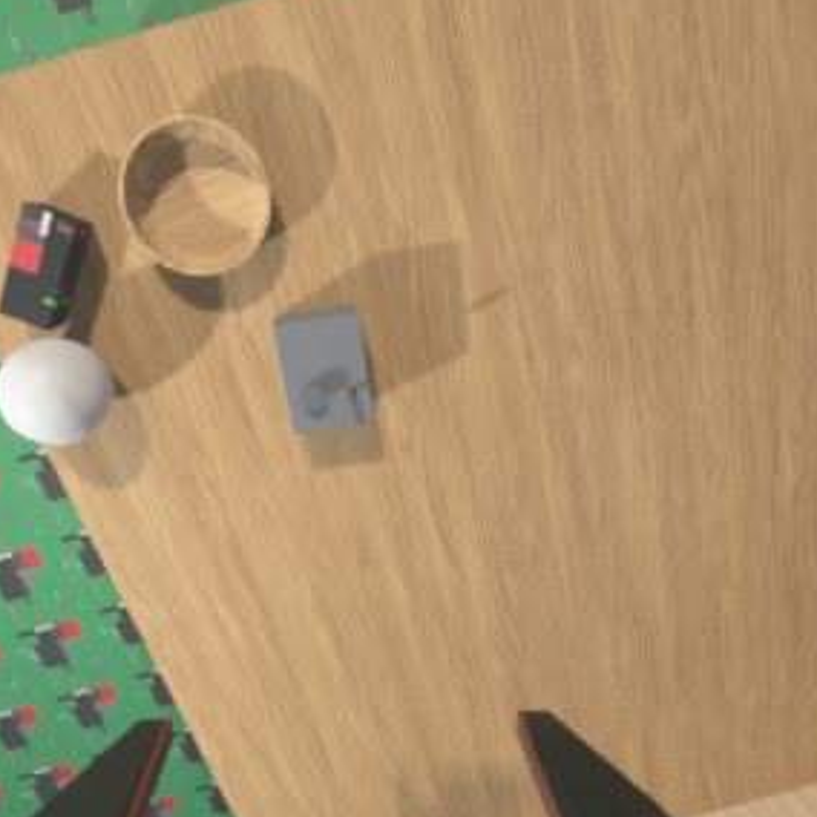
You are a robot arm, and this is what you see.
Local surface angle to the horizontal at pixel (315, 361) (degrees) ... 0
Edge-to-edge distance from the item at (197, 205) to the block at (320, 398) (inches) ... 1.6
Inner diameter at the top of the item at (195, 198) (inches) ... 3.3
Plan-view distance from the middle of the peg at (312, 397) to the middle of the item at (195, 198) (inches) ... 5.3
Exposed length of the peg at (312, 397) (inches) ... 0.4
